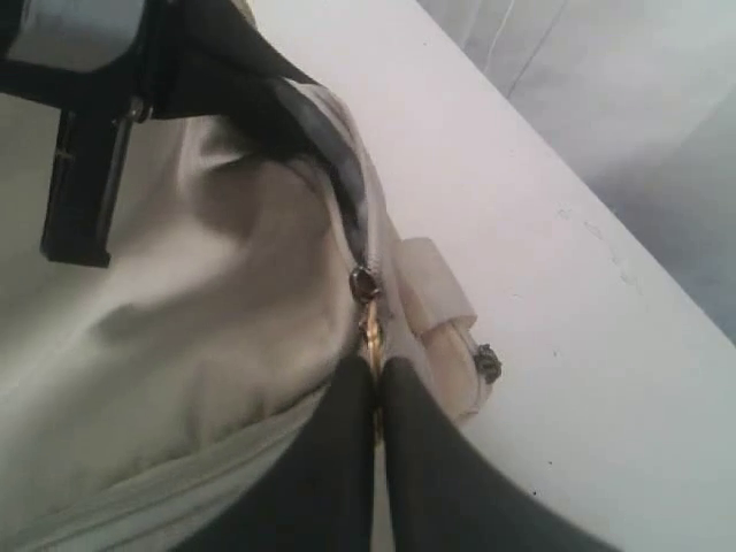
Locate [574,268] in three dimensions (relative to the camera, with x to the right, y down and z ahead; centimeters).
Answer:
(16.7, 1.4, 46.0)

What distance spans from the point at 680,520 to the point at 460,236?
0.24 metres

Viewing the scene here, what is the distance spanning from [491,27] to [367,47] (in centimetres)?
15.3

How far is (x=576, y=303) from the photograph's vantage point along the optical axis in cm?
44.5

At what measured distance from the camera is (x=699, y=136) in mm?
457

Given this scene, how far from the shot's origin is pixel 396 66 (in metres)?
0.53

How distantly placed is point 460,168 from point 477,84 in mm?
104

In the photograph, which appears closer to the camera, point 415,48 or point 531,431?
point 531,431

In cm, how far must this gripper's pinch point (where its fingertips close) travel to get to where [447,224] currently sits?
34.9

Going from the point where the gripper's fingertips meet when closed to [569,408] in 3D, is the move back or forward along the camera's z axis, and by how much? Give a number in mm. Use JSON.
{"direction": "forward", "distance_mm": 282}

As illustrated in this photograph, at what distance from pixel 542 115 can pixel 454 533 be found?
58.1 centimetres

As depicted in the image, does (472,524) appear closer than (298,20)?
Yes

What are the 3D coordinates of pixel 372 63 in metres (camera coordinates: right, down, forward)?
(0.004, -0.174, 0.527)

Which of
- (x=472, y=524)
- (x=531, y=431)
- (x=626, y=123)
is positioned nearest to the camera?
(x=472, y=524)

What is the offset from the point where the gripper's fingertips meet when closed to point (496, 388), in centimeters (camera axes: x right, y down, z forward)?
(8.9, 6.2, 27.9)

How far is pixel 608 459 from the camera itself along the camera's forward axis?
0.39 m

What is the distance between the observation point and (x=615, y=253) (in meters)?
0.47

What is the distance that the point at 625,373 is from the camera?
0.42 m

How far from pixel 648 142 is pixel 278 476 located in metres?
0.51

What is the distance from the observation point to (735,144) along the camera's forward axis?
43.6 cm

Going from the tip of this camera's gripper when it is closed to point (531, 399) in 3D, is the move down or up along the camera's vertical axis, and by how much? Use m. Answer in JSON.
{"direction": "down", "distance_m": 0.070}

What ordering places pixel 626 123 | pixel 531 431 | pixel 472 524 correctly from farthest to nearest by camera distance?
pixel 626 123, pixel 531 431, pixel 472 524

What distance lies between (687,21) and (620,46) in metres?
0.06

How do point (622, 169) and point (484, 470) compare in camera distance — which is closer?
point (484, 470)

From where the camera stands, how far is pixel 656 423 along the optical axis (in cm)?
40.8

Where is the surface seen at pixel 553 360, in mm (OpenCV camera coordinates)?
(137, 80, 417)

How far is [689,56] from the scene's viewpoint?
0.44m
